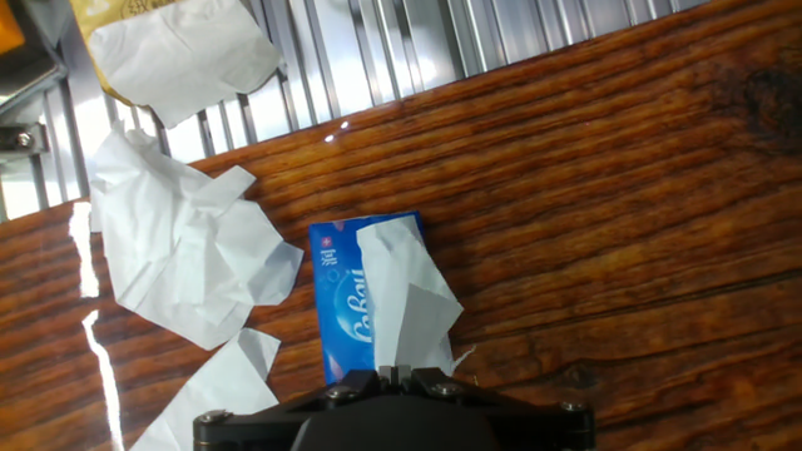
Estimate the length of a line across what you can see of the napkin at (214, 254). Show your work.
Actual size: about 19.8 cm
Endpoints: (90, 191), (289, 292)
Size in pixels = sqrt((289 - 90)^2 + (292 - 191)^2) = 223 px
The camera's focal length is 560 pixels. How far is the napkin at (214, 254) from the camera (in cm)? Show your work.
Depth = focal length * actual size / size in pixels = 560 * 19.8 / 223 = 49.7 cm
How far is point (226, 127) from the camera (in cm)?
51.6
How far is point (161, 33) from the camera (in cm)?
46.0
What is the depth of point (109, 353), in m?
0.506
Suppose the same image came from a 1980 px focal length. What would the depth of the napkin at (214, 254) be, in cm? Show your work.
Depth = focal length * actual size / size in pixels = 1980 * 19.8 / 223 = 175.8 cm
